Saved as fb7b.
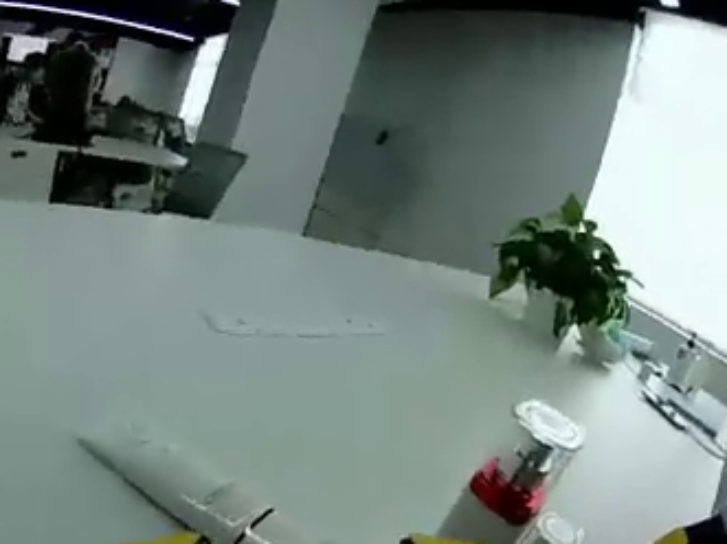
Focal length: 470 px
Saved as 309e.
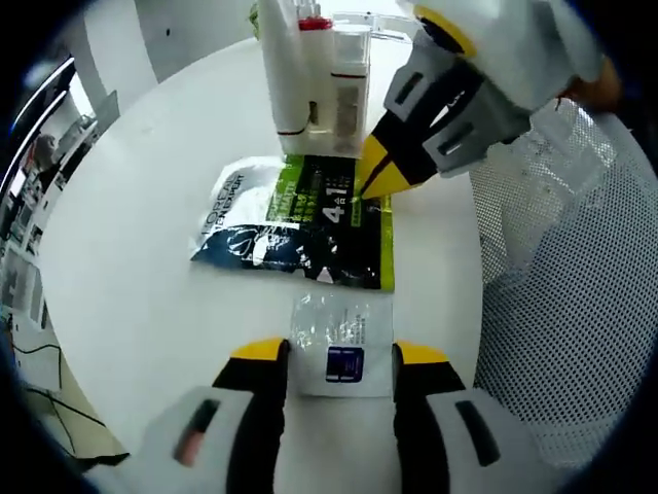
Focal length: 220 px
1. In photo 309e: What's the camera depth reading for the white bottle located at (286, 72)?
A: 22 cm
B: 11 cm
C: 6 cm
B
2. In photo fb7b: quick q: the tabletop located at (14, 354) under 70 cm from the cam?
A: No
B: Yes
B
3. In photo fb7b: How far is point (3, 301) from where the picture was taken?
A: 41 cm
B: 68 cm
A
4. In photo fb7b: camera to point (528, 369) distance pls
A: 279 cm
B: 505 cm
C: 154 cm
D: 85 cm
D
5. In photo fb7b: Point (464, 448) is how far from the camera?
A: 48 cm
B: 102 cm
A
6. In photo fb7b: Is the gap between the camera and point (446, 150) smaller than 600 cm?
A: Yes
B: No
A
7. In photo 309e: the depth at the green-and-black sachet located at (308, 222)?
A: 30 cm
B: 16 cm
B
